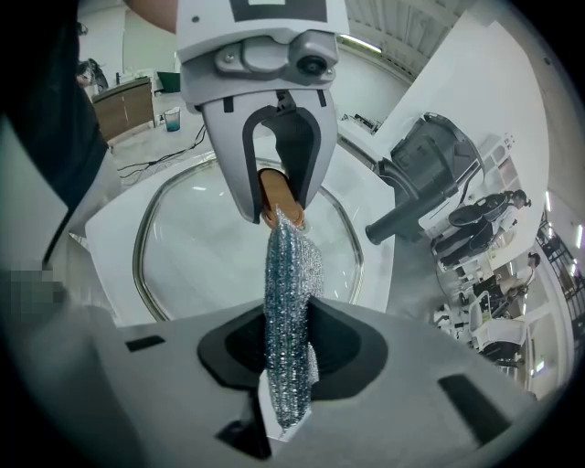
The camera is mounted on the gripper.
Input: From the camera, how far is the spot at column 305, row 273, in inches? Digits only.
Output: 4.1
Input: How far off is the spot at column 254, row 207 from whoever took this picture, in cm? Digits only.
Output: 11.1
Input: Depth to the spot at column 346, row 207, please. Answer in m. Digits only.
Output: 0.293
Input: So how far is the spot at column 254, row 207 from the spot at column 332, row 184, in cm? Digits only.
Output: 26.4
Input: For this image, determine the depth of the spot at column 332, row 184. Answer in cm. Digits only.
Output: 32.4
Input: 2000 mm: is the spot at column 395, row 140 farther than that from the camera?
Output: No
